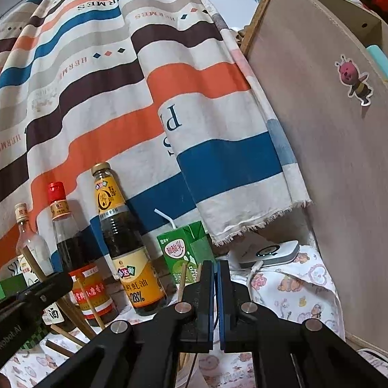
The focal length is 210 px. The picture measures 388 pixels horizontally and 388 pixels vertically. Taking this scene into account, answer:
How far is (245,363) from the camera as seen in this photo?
24.4 centimetres

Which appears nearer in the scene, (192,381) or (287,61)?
(192,381)

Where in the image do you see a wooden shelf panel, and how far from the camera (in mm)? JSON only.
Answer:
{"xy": [349, 187], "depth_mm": 178}

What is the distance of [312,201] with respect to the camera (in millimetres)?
253

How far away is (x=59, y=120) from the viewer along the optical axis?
1.160ft

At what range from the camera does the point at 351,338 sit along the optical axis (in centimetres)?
19.5

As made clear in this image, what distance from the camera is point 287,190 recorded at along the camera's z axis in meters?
0.270

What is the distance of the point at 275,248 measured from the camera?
0.304 m

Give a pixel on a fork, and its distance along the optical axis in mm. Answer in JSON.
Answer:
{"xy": [189, 380], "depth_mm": 166}

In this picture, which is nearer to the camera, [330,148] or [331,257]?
[330,148]

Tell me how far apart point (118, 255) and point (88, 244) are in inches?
4.84

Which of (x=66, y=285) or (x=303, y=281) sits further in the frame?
(x=303, y=281)

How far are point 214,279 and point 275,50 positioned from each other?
0.274 meters

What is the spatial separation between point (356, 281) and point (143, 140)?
15.45 inches

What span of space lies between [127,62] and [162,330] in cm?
46.0

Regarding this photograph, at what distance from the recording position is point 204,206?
9.53 inches

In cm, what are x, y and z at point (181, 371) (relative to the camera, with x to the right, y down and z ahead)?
(-2.0, 19.6, 16.9)

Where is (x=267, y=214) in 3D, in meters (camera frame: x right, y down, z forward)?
(0.094, 0.026, 0.253)

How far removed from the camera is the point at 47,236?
12.40 inches
